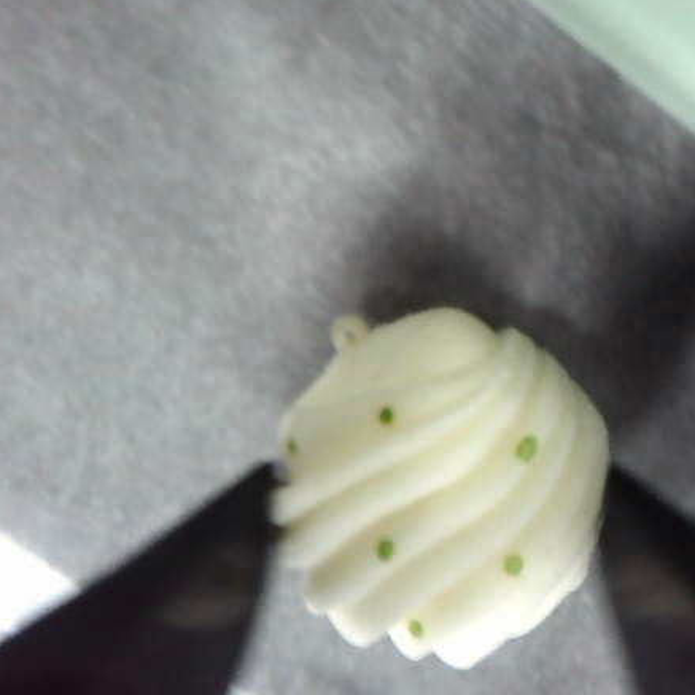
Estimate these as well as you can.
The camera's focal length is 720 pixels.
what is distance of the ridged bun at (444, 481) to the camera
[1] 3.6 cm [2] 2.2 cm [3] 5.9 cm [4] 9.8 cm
4
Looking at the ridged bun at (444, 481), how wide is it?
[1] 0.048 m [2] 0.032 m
1
